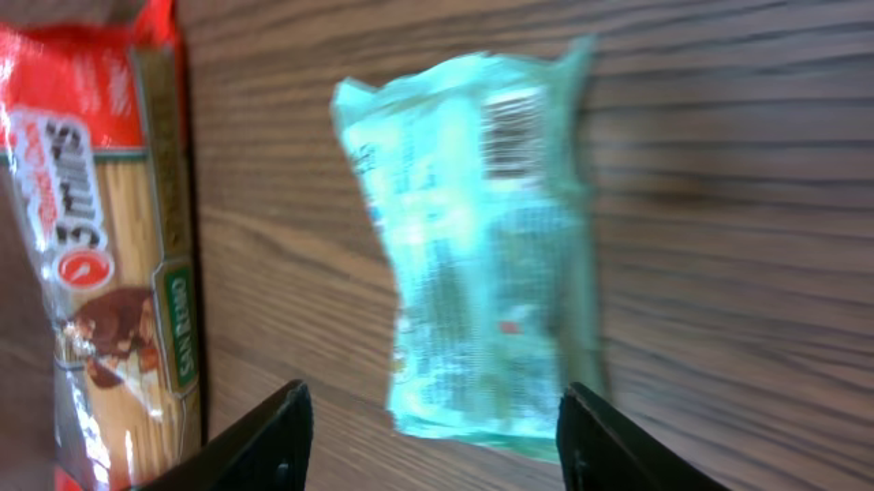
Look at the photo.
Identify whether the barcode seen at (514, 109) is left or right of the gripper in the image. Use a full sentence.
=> The barcode seen at (514, 109) is positioned to the gripper's right.
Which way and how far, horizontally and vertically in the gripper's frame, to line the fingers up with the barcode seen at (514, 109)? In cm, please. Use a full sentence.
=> In the gripper frame, pointing the fingers straight at the barcode seen at (514, 109) calls for a shift of 2.2 centimetres right and 5.4 centimetres up.
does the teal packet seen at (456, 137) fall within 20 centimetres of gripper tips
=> yep
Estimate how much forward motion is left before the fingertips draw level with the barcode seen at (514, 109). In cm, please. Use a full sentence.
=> The axial distance from the jaws to the barcode seen at (514, 109) is 5.5 centimetres.
